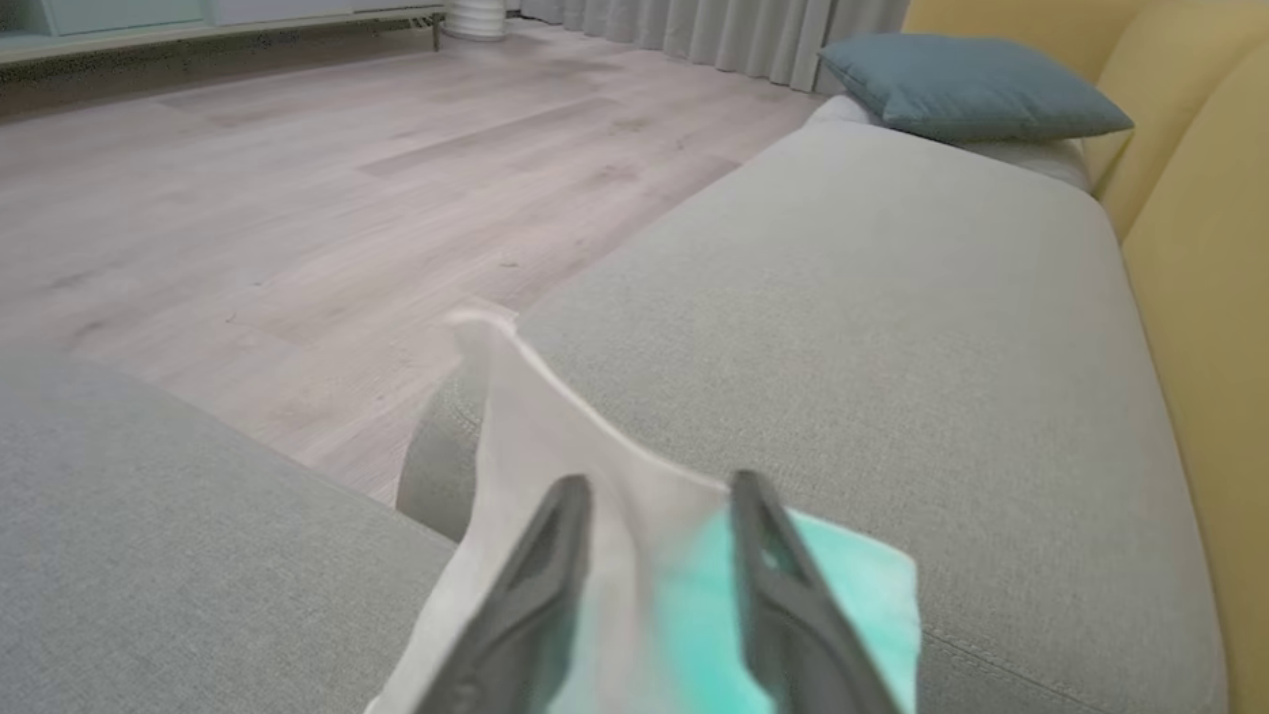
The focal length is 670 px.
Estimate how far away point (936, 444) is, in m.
0.455
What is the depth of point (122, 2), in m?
1.651
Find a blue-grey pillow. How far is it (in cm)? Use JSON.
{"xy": [954, 89], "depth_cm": 121.3}
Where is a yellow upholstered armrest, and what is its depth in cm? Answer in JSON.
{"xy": [1033, 0], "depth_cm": 197.1}
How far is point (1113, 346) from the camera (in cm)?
65.5
